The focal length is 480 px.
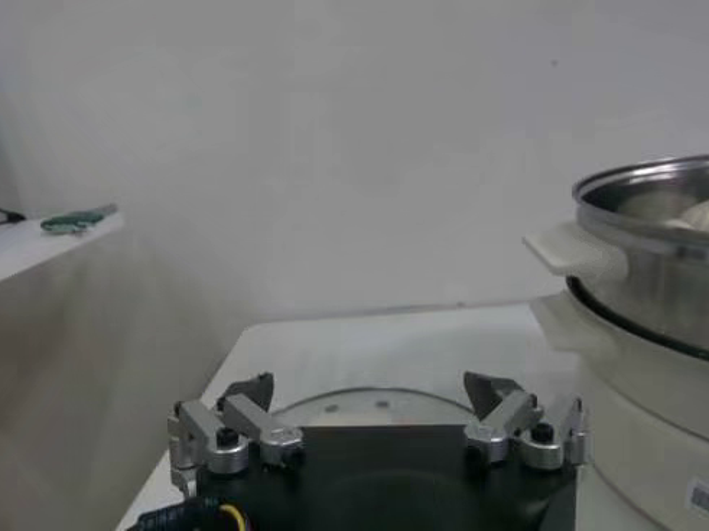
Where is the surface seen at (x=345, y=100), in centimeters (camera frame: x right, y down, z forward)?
(-1.2, -22.1, 63.6)

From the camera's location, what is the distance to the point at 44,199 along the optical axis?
2.352 ft

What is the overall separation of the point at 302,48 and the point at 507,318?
1.491ft

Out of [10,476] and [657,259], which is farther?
[10,476]

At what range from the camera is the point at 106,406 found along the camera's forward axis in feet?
2.71

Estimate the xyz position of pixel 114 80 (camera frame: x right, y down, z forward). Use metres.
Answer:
(-0.335, -0.259, 0.653)

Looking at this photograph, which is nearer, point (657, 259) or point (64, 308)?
point (657, 259)

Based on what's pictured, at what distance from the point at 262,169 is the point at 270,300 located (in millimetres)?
201

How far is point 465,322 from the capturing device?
65.9cm

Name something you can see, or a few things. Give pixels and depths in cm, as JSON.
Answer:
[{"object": "steamer", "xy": [688, 290], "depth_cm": 26.2}, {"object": "cover", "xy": [370, 401], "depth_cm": 50.0}]

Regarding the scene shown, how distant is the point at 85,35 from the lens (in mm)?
636

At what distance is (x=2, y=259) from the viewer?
1.427 feet

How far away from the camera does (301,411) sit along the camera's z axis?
1.641ft

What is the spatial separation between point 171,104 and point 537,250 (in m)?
0.55

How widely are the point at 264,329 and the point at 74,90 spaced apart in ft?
1.43

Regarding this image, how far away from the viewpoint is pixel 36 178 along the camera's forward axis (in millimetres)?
707

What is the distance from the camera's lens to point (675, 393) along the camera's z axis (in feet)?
0.93

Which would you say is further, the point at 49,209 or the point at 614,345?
the point at 49,209
